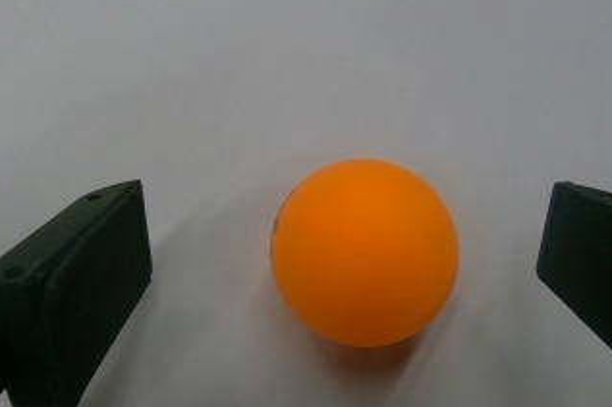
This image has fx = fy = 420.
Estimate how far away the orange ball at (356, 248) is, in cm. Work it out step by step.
Real span ≈ 3.8 cm
Edges: (280, 211), (448, 294)
Apparent span = √((448 - 280)² + (294 - 211)²) = 187 px
Depth = focal length × real span / apparent span = 420 × 3.8 / 187 = 8.5 cm
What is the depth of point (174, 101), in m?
0.133
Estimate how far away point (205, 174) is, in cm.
12.1
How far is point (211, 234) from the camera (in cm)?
11.2
